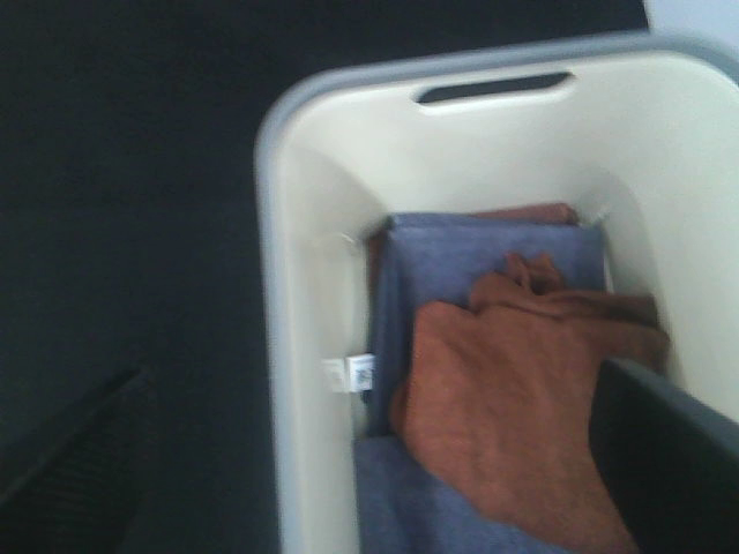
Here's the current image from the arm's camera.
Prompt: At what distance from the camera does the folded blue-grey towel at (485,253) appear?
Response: approx. 15.4 inches

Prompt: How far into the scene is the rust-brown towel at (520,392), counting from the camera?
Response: approx. 13.2 inches

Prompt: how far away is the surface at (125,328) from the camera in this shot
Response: approx. 17.9 inches

